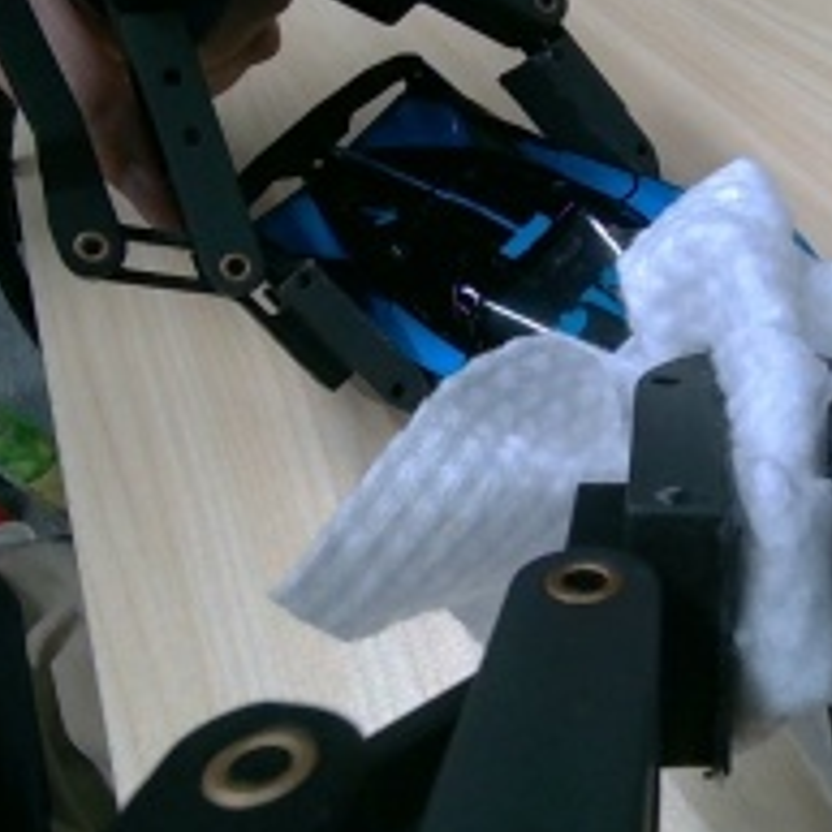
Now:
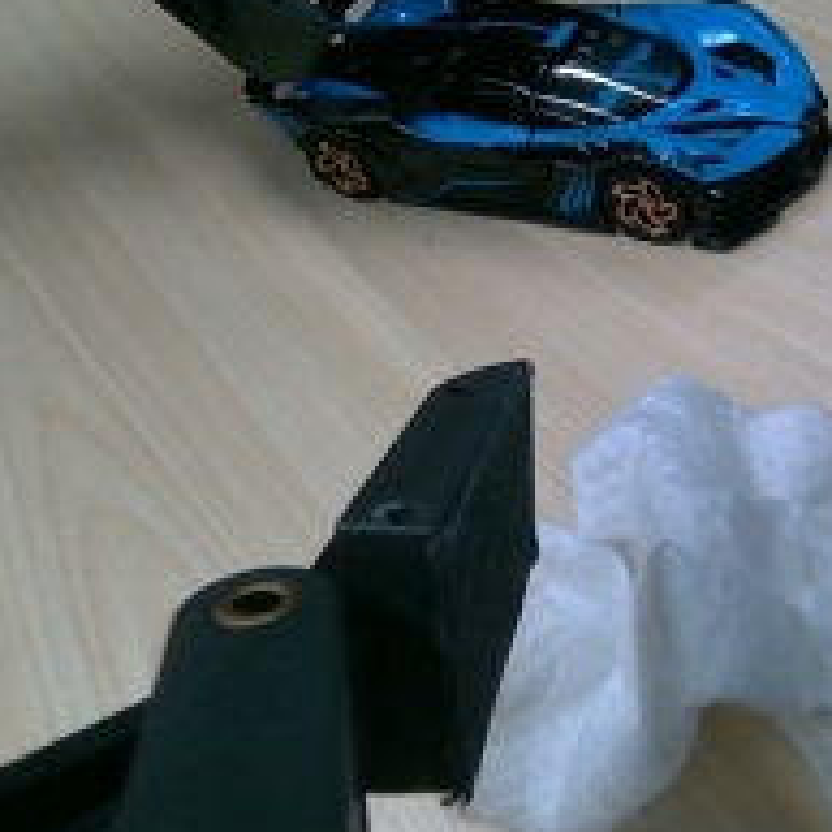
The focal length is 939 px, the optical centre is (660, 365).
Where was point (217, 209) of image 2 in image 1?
hidden
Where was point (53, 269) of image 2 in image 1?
hidden
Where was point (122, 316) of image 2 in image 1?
hidden
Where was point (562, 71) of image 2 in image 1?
moved
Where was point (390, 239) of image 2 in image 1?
hidden
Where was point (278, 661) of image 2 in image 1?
on the gripper
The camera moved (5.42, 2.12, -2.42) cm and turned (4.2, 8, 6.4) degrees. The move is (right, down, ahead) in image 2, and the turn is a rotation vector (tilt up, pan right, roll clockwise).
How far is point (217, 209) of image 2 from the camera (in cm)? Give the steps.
Same point in image 1: hidden, so can't triangulate
Depth by eye ≈ 26.7 cm
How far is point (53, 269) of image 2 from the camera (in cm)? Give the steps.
Same point in image 1: hidden, so can't triangulate
Depth by eye ≈ 26.3 cm
